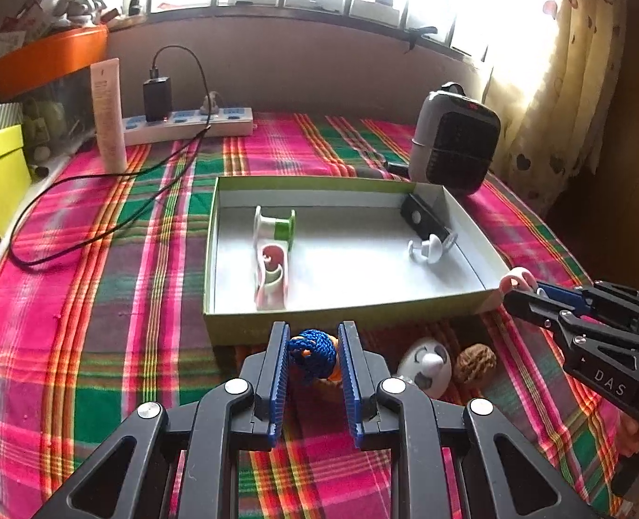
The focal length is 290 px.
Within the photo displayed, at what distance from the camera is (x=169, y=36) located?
0.386 metres

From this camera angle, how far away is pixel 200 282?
0.201 meters

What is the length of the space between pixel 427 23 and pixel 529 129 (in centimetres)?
40.0

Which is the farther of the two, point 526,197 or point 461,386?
point 526,197

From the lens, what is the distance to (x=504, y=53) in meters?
0.518

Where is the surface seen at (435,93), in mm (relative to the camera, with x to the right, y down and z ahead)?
(140, -197, 286)

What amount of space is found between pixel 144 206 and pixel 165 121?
0.682ft

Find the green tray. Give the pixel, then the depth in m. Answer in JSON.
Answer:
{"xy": [360, 254], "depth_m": 0.247}

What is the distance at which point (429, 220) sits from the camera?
0.265 meters

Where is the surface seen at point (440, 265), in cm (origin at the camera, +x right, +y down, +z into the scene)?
(11.3, 0.5, 25.5)

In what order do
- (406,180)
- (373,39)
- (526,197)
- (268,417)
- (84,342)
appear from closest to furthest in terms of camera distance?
(268,417) → (84,342) → (406,180) → (373,39) → (526,197)

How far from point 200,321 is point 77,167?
34.2 cm

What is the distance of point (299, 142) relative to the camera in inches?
15.95

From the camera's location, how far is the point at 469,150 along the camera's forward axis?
31.1 centimetres

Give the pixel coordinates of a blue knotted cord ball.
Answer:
[313, 353]

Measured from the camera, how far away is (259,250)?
0.214 metres

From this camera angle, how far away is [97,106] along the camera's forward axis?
22.5cm

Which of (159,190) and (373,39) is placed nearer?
(159,190)

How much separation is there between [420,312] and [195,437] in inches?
6.42
